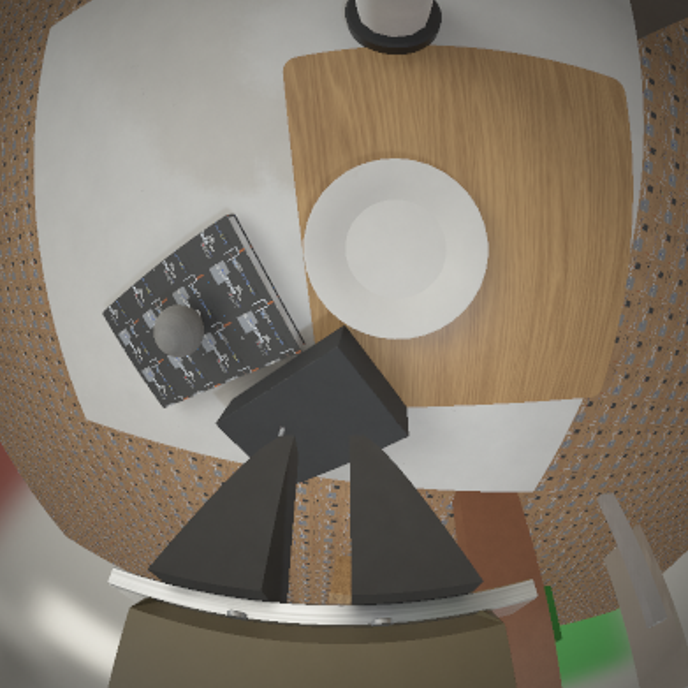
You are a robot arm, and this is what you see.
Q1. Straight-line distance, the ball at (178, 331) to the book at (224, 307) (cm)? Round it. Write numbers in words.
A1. six centimetres

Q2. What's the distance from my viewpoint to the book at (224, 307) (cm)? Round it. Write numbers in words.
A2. thirty-three centimetres

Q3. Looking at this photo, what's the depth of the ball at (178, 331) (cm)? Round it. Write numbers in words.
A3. thirty centimetres

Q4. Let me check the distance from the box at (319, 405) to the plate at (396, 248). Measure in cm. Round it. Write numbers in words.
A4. seventeen centimetres

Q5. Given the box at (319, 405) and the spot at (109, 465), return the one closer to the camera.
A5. the box at (319, 405)

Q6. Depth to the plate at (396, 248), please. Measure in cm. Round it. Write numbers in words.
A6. thirty centimetres

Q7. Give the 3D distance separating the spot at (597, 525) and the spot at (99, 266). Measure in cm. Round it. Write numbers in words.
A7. two hundred eighty-five centimetres

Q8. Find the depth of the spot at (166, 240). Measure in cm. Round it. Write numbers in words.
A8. thirty-three centimetres

